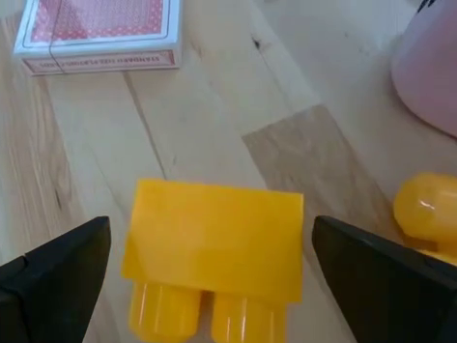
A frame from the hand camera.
[request] From the camera's view, to which side is the pink die at x=454, y=71 displaced from the gripper, right or left?
[reply] right
[request] Shove the yellow brick at x=214, y=252 away from the pink die at x=454, y=71: does it go right or left in this picture?
[reply] left
